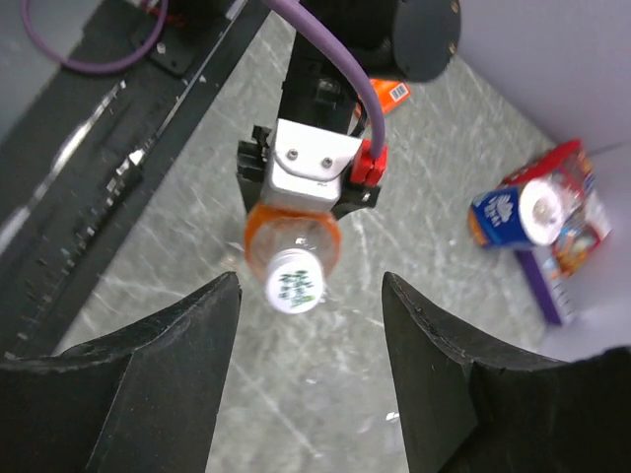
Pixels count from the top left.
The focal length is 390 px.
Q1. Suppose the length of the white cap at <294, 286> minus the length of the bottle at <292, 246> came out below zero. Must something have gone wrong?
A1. no

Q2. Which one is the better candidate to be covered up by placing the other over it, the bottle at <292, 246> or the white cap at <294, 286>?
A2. the white cap

